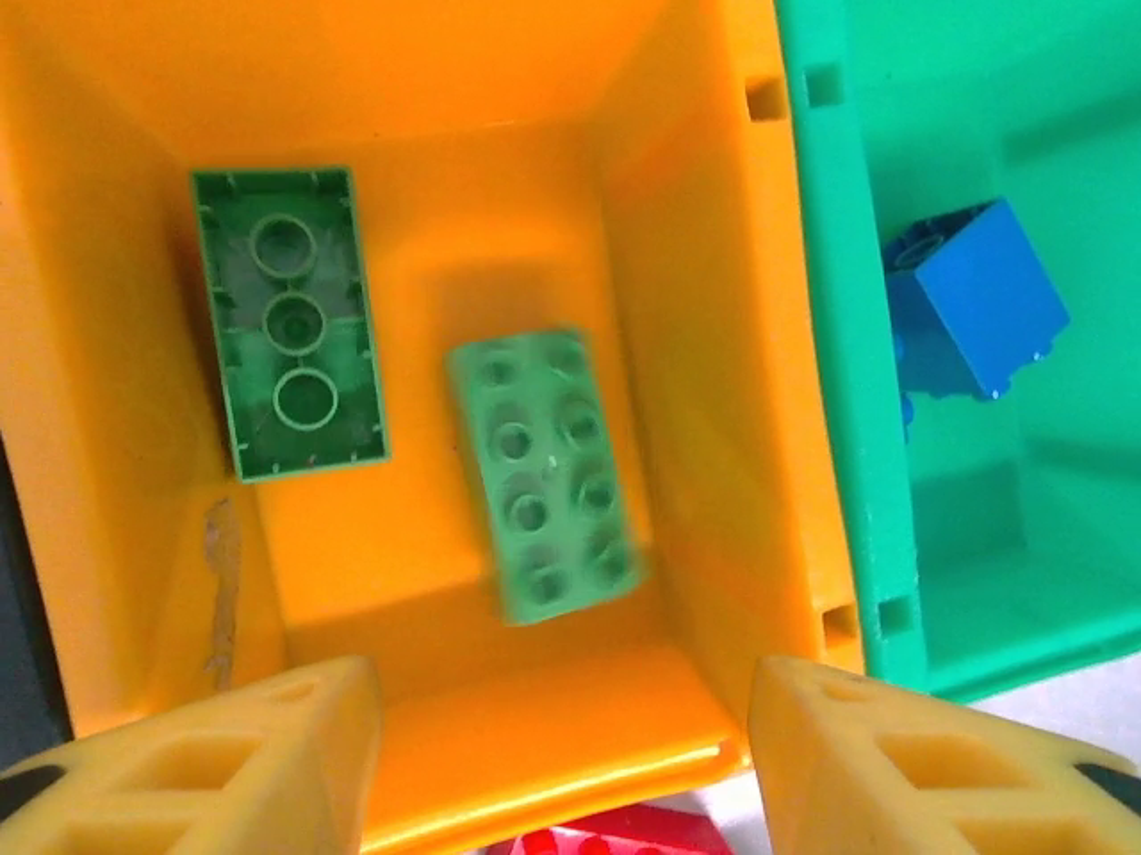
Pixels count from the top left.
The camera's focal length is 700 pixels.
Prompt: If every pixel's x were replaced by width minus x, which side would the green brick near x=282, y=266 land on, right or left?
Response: Right

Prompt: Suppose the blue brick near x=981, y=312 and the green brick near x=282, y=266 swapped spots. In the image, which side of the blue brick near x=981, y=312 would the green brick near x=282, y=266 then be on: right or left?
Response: Right

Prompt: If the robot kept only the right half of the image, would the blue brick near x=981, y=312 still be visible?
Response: Yes

